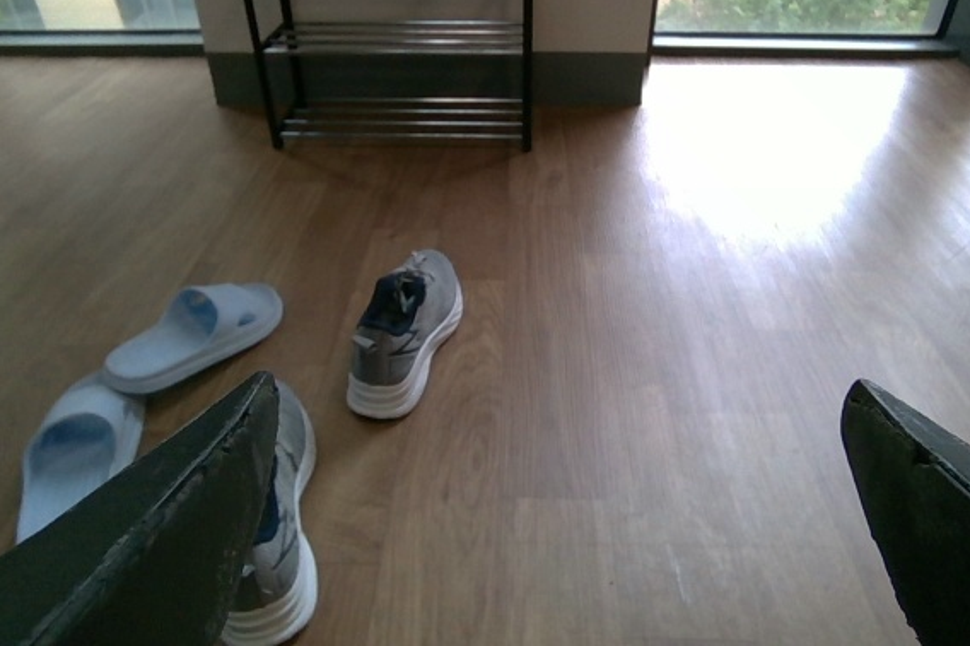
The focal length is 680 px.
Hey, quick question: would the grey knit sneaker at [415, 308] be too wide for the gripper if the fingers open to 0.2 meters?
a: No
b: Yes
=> a
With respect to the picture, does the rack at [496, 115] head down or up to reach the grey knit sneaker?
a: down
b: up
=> a
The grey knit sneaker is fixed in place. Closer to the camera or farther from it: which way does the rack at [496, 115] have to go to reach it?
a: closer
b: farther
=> a
